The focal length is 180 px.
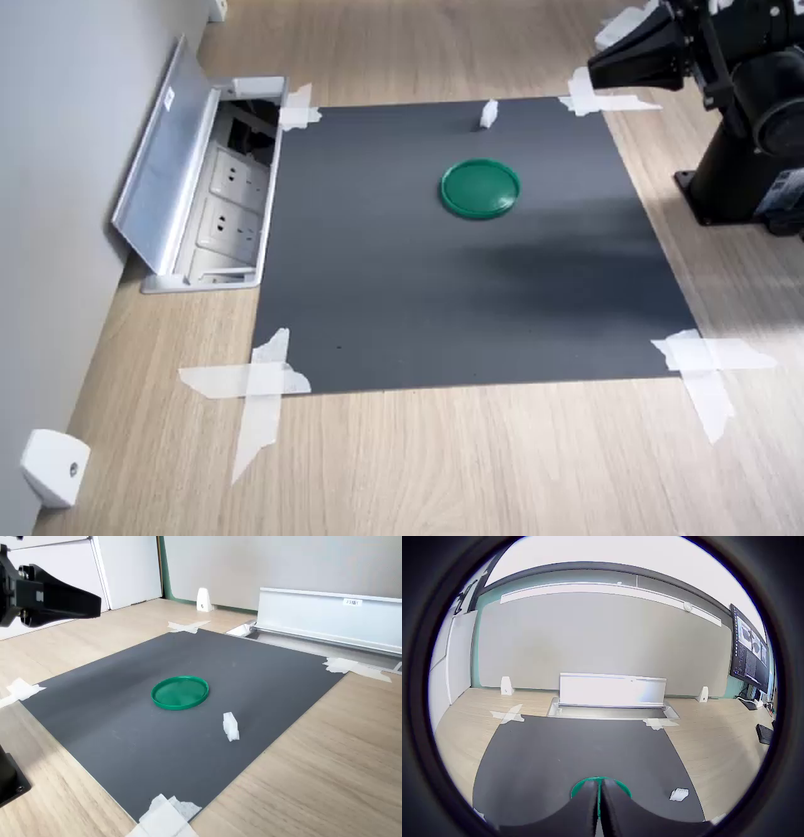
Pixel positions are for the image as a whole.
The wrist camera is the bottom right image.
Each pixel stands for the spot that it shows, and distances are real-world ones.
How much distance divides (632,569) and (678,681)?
15.54 inches

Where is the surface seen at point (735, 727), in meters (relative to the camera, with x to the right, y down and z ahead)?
(0.432, 0.119, 0.384)

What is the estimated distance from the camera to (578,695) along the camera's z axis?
19.45 inches

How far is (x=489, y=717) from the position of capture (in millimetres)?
353

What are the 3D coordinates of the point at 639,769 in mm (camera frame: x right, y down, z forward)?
(59, 133, 273)

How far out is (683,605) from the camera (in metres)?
0.426

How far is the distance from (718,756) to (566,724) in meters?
0.369

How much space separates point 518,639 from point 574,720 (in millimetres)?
286

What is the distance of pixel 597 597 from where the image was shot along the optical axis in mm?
410

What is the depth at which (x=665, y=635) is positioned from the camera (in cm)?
46.6

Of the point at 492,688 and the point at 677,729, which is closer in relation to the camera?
the point at 677,729

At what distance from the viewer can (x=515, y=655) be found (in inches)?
17.91

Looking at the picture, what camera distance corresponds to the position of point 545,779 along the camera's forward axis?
8.95 inches

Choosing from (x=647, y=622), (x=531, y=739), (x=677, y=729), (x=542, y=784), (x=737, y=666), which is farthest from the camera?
(x=737, y=666)

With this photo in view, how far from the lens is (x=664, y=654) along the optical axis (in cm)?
49.0

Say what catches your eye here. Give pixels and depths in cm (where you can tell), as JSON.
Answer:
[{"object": "grey wall", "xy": [591, 637], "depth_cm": 45.6}, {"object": "green lid", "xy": [624, 789]}]

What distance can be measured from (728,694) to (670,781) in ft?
2.038

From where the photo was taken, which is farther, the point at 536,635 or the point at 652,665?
the point at 652,665
